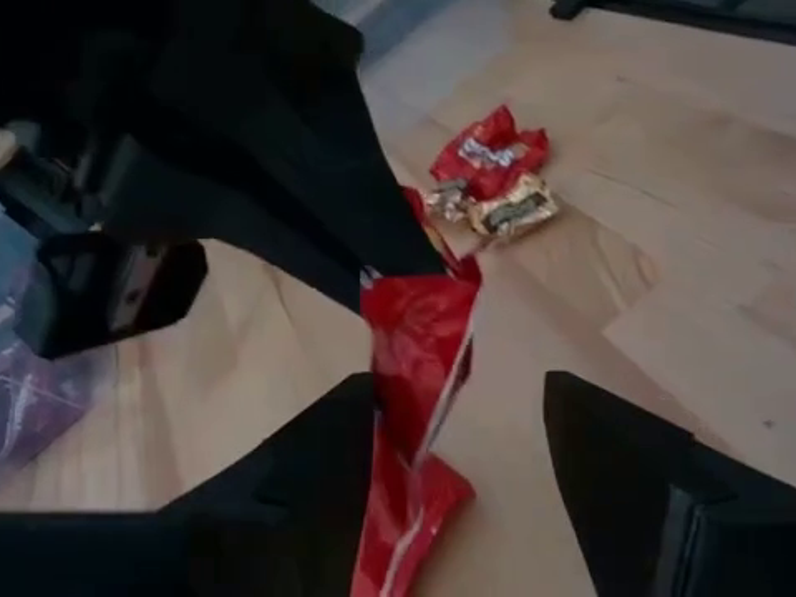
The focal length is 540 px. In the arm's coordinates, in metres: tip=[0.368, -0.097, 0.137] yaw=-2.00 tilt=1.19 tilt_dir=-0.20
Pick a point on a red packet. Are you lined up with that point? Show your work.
Red packet: pixel (493, 151)
Spot straight below the gripper: (452, 396)
Error right in the picture ≈ -0.002 m
Error up in the picture ≈ 0.257 m
Picture right, in the arm's axes = (cos(yaw), sin(yaw)) = (cos(-2.00), sin(-2.00)) = (-0.416, -0.909)
Picture up, in the arm's axes = (-sin(yaw), cos(yaw)) = (0.909, -0.416)
Move = error right × picture right + error up × picture up = -0.002 × (-0.416, -0.909) + 0.257 × (0.909, -0.416) = (0.234, -0.105) m
New position = tip + move = (0.368, -0.097) + (0.234, -0.105) = (0.602, -0.202) m
Distance to move = √(0.234² + (-0.105)²) = 0.256 m
Lined up (within 0.02 m)? 0.256 ≥ 0.02, so no
